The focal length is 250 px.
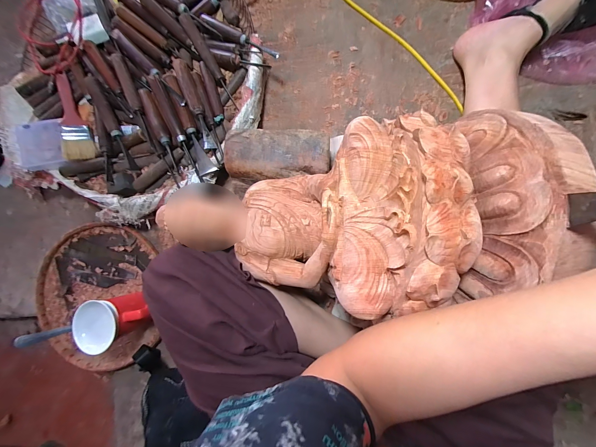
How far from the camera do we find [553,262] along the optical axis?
0.610ft

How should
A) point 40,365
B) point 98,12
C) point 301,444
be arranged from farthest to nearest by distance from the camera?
point 40,365 > point 98,12 > point 301,444

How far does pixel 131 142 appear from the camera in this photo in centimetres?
47.3

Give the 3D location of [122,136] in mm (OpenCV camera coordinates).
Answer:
(-332, -166, 476)

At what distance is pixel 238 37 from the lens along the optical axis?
436 mm

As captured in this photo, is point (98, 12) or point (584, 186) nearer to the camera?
point (584, 186)

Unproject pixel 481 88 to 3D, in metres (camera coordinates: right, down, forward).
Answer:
(0.286, -0.210, 0.391)

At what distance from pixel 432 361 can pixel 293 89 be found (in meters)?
0.492

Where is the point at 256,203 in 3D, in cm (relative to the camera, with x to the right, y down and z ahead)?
(-5.5, -2.6, 33.0)

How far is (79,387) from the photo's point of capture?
622mm

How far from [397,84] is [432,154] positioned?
12.79 inches

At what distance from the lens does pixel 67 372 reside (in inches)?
24.64

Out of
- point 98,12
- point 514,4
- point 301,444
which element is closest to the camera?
point 301,444

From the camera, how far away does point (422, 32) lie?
1.509 feet

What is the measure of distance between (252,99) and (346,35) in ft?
0.747

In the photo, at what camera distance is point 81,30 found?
0.482 metres

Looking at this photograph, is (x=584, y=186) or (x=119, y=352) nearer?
(x=584, y=186)

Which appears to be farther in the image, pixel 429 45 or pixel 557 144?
pixel 429 45

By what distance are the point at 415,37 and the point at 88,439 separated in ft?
3.789

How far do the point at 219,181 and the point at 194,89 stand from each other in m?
0.160

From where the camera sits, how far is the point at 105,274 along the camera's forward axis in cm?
56.4

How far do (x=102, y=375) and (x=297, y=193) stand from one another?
0.670m

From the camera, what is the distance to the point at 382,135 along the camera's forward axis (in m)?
0.273
